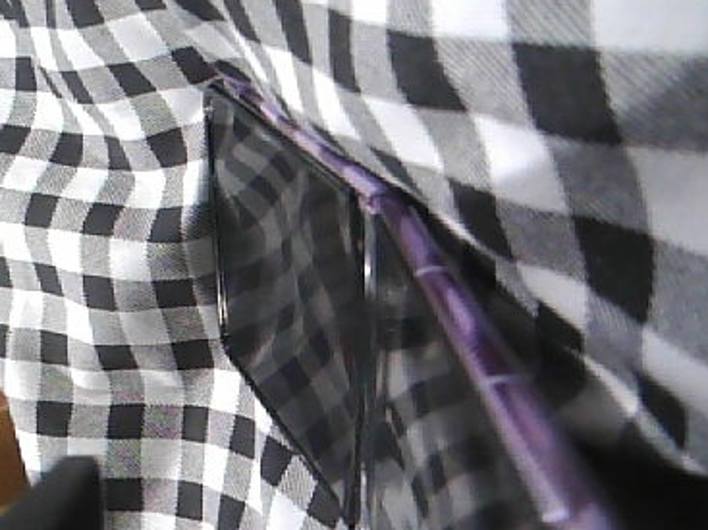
- spatial distance the phone at [307, 318] to pixel [159, 303]: 8 cm
- estimated depth of the phone at [307, 318]: 18 cm
- pixel [483, 374] depth estimate: 11 cm
- farther-by pixel [14, 83] vs pixel [514, 409]: 17 cm
- pixel [444, 236] depth estimate: 13 cm
- pixel [159, 303] vs pixel [282, 247] nearer: pixel [282, 247]
